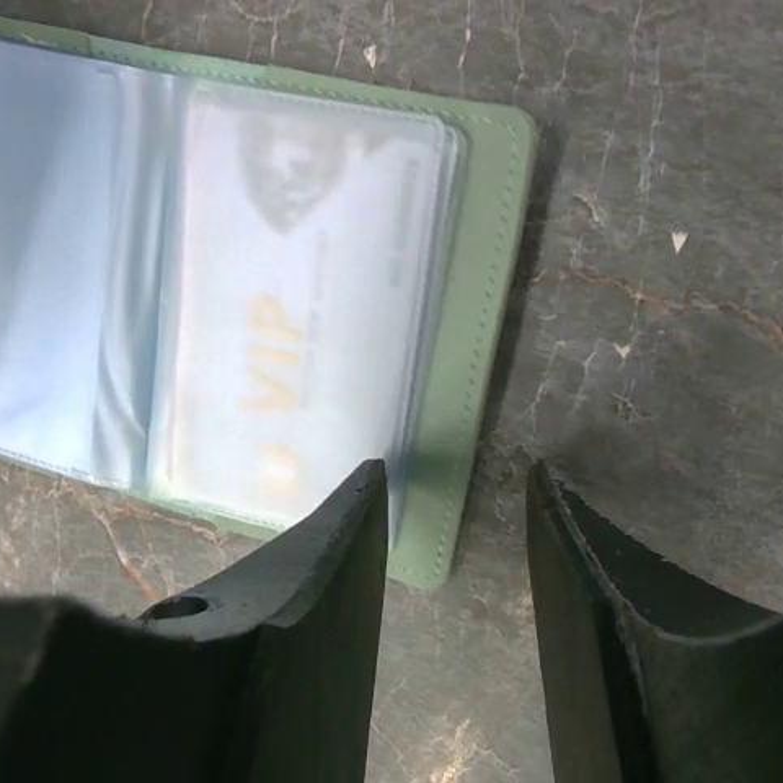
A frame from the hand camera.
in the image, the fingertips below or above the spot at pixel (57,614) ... Above.
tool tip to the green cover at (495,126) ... 7.1 cm.
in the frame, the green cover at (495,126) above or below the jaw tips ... Above.
